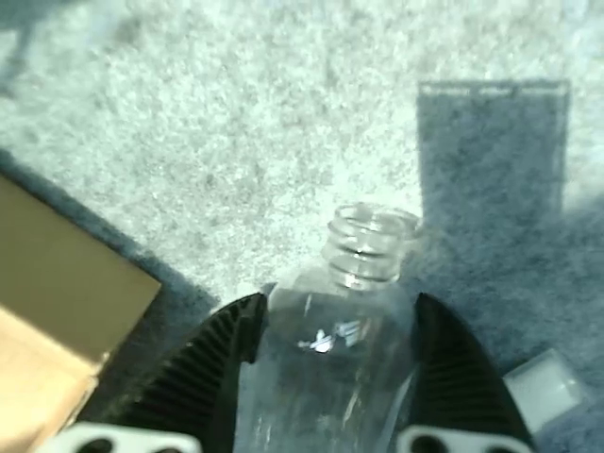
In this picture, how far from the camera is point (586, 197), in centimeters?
11.5 cm
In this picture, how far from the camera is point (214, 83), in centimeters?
10.8 cm
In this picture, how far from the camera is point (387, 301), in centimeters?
11.8 cm
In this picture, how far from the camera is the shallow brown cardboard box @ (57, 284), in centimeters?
10.1 cm
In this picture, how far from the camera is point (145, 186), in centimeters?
11.9 cm
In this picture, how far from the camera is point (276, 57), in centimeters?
10.5 cm
